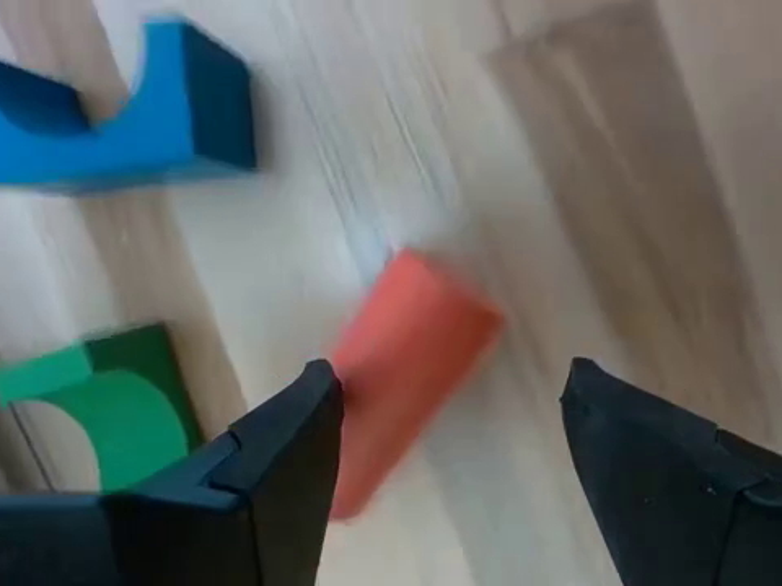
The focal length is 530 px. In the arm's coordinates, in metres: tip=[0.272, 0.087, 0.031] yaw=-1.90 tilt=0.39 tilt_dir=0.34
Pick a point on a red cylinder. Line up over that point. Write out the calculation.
Red cylinder: at (406, 365)
Spot straight below the gripper: (457, 382)
Gap right in the image ≈ -0.010 m
Gap up in the image ≈ 0.005 m
Image right, in the arm's axes = (cos(yaw), sin(yaw)) = (cos(-1.90), sin(-1.90)) = (-0.323, -0.946)
Image up, in the arm's axes = (-sin(yaw), cos(yaw)) = (0.946, -0.323)
Move = gap right × image right + gap up × image up = -0.010 × (-0.323, -0.946) + 0.005 × (0.946, -0.323) = (0.008, 0.008) m
Goal = tip + move = (0.272, 0.087) + (0.008, 0.008) = (0.280, 0.095) m
Distance to move = √(0.008² + 0.008²) = 0.011 m
Lined up before the move (within 0.02 m)? 0.011 < 0.02, so yes
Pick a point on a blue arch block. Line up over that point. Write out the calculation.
Blue arch block: at (109, 129)
Spot straight below the gripper: (457, 382)
Gap right in the image ≈ -0.073 m
Gap up in the image ≈ 0.056 m
Image right, in the arm's axes = (cos(yaw), sin(yaw)) = (cos(-1.90), sin(-1.90)) = (-0.323, -0.946)
Image up, in the arm's axes = (-sin(yaw), cos(yaw)) = (0.946, -0.323)
Move = gap right × image right + gap up × image up = -0.073 × (-0.323, -0.946) + 0.056 × (0.946, -0.323) = (0.077, 0.051) m
Goal = tip + move = (0.272, 0.087) + (0.077, 0.051) = (0.349, 0.138) m
Distance to move = √(0.077² + 0.051²) = 0.092 m
Lined up before the move (within 0.02 m)? 0.092 ≥ 0.02, so no
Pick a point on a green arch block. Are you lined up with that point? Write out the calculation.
Green arch block: at (106, 406)
Spot straight below the gripper: (457, 382)
Gap right in the image ≈ -0.092 m
Gap up in the image ≈ -0.009 m
Image right, in the arm's axes = (cos(yaw), sin(yaw)) = (cos(-1.90), sin(-1.90)) = (-0.323, -0.946)
Image up, in the arm's axes = (-sin(yaw), cos(yaw)) = (0.946, -0.323)
Move = gap right × image right + gap up × image up = -0.092 × (-0.323, -0.946) + (-0.009) × (0.946, -0.323) = (0.021, 0.090) m
Goal = tip + move = (0.272, 0.087) + (0.021, 0.090) = (0.293, 0.177) m
Distance to move = √(0.021² + 0.090²) = 0.092 m
Lined up (within 0.02 m)? 0.092 ≥ 0.02, so no
